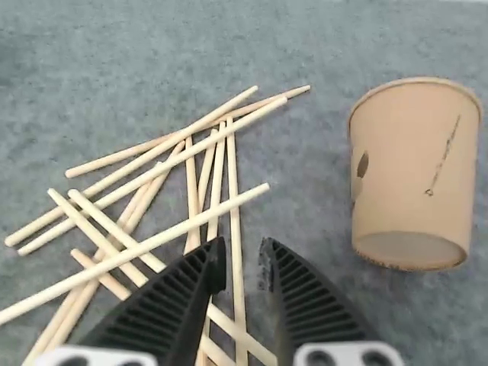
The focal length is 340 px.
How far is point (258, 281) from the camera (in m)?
0.185
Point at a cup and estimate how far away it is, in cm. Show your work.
Pixel: (412, 168)
Edges: (414, 77), (414, 270)
Span in pixels = 270 - 77 = 193 px
True span ≈ 9.8 cm
Depth = focal length × true span / span in pixels = 340 × 9.8 / 193 = 17.3 cm
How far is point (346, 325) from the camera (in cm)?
8.6
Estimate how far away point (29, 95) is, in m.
0.256
